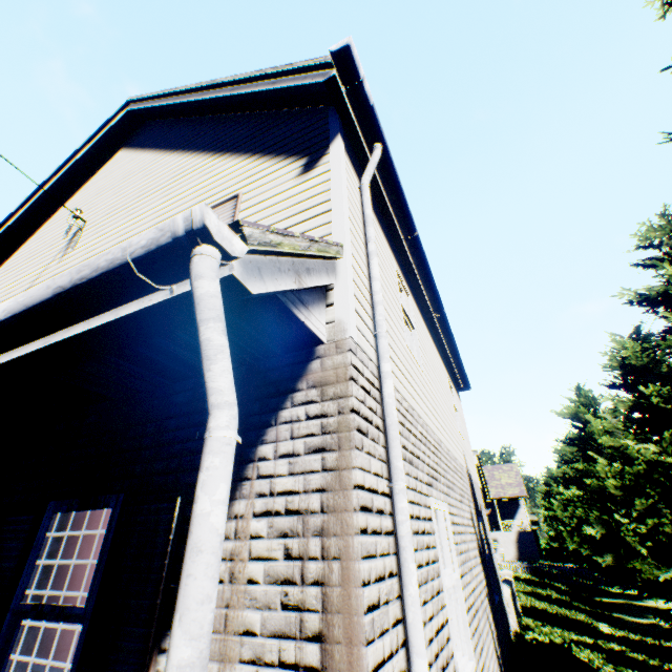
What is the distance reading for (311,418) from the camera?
236 centimetres

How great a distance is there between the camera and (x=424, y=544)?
304cm

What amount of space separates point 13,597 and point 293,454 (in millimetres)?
2785

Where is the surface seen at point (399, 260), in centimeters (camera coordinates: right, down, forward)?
(118, -139, 623)

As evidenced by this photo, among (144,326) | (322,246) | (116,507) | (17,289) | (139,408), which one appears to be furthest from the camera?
(17,289)

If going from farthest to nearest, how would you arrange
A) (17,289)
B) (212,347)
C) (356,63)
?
(17,289), (356,63), (212,347)

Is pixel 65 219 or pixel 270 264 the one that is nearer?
pixel 270 264

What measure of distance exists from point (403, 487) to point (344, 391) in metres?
0.83

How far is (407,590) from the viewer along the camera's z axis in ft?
6.94

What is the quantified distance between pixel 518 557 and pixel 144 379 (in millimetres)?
46360

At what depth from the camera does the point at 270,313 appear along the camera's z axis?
225cm

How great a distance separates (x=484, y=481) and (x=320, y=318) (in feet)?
36.3

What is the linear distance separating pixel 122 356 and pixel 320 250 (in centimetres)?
181

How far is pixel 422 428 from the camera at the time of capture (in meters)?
4.29

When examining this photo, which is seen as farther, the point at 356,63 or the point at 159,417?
the point at 356,63

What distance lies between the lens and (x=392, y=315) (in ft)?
14.1

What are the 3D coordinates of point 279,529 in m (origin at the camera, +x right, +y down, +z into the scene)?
(-0.35, 1.21, 2.09)

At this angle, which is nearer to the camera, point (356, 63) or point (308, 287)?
point (308, 287)

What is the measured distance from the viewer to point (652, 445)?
1145 cm

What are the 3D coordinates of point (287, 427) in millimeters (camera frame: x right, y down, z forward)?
(-351, 660, 2412)

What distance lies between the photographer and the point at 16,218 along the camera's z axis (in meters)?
7.69

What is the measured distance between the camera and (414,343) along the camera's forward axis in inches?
223

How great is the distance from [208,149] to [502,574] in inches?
653
